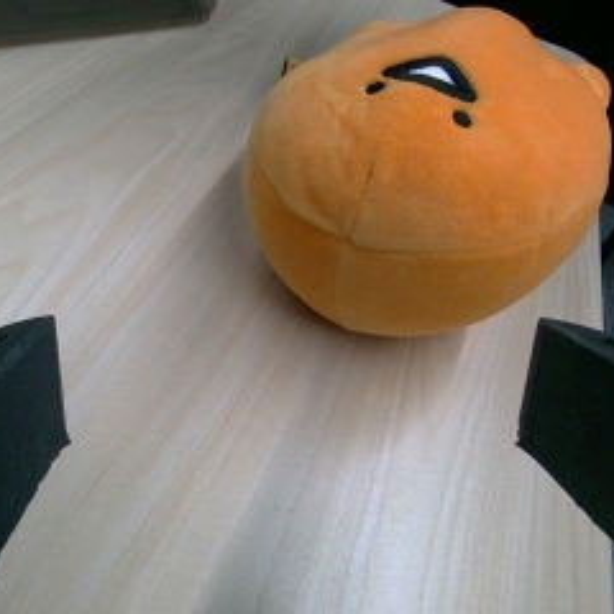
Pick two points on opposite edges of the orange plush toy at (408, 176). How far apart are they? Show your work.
Physical size ≈ 12.0 cm
Opposite edges: (250, 206), (609, 140)
Size in pixels = √((609 - 250)² + (206 - 140)²) = 365 px
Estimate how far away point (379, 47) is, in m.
0.175
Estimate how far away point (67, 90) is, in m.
0.292
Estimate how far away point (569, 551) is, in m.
0.184
